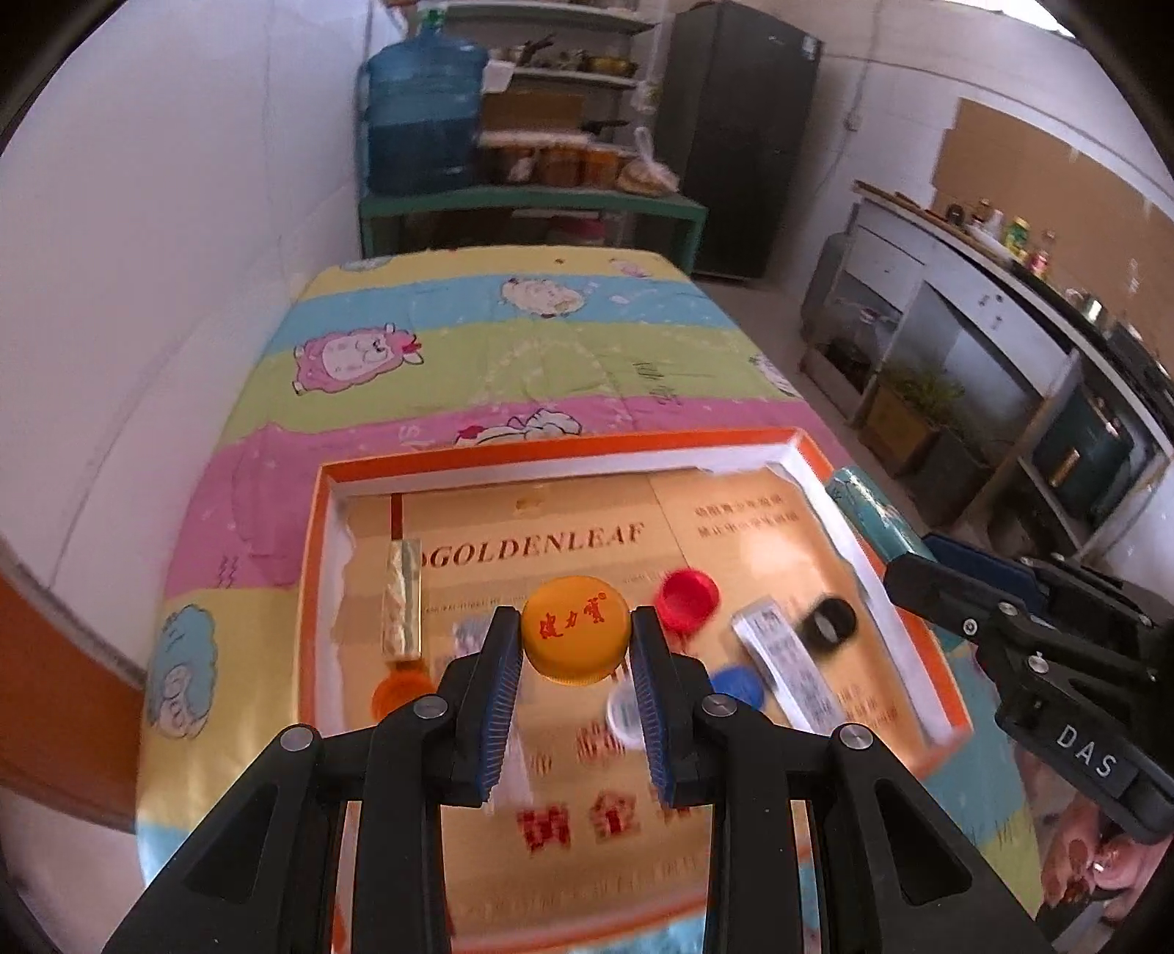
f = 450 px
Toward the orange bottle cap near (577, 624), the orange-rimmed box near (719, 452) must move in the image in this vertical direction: down.
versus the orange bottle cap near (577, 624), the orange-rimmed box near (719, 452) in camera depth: farther
